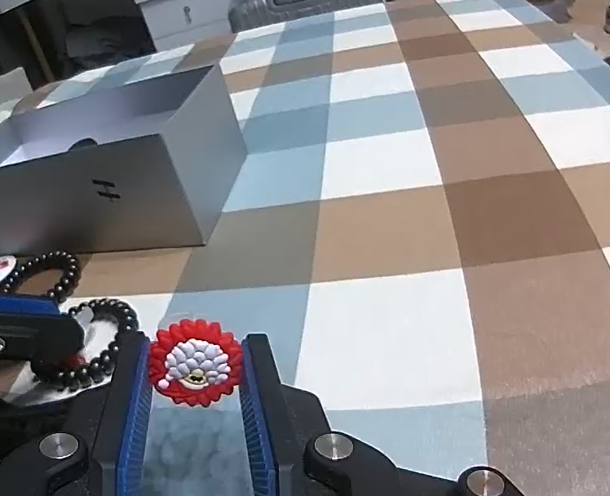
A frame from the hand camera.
As far as I can tell, the spot at x=243, y=233 is 0.249 m from the camera.
The camera's distance to the spot at x=338, y=0 is greater than its distance to the spot at x=606, y=279 by 1.138 m.
The camera's distance to the spot at x=436, y=124 is greater than its distance to the spot at x=364, y=410 by 0.139 m.
